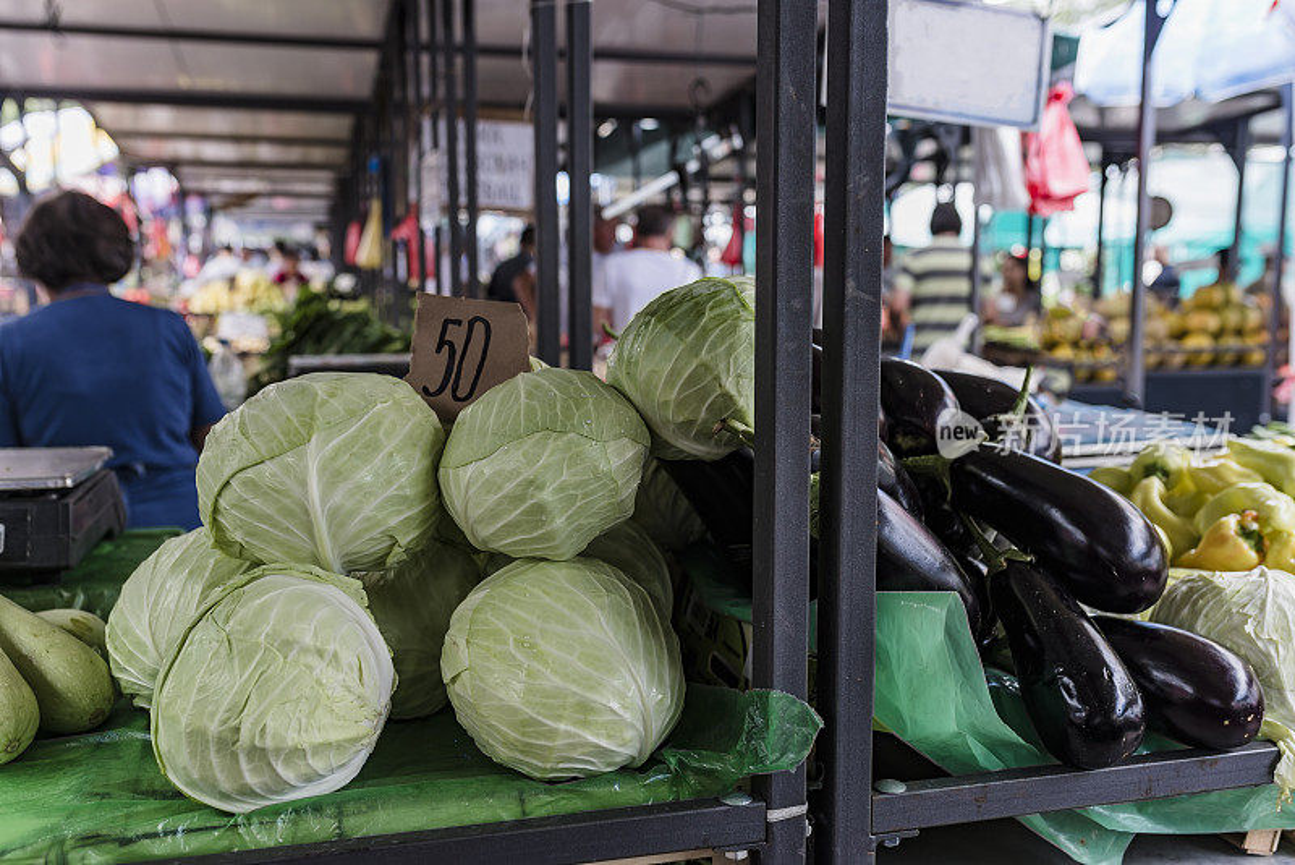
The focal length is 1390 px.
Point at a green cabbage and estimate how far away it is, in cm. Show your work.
Pixel: (324, 473)
Edges: (198, 496), (437, 454)
Span in pixels = √((437 - 198)² + (496 - 454)²) = 243 px
Real span ≈ 19.7 cm
Distance = focal length · real span / span in pixels = 1390 · 19.7 / 243 = 112.7 cm
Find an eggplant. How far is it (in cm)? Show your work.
Pixel: (1065, 527)
Edges: (957, 459), (1163, 588)
Span in pixels = √((1163 - 957)² + (588 - 459)²) = 243 px
Real span ≈ 20.6 cm
Distance = focal length · real span / span in pixels = 1390 · 20.6 / 243 = 117.8 cm
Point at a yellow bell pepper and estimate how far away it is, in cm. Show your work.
Pixel: (1227, 545)
Edges: (1176, 564), (1258, 532)
Span in pixels = √((1258 - 1176)² + (564 - 532)²) = 88 px
Real span ≈ 9.1 cm
Distance = focal length · real span / span in pixels = 1390 · 9.1 / 88 = 143.7 cm
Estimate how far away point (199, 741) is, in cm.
101.0
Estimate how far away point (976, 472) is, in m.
1.227
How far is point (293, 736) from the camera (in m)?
1.007
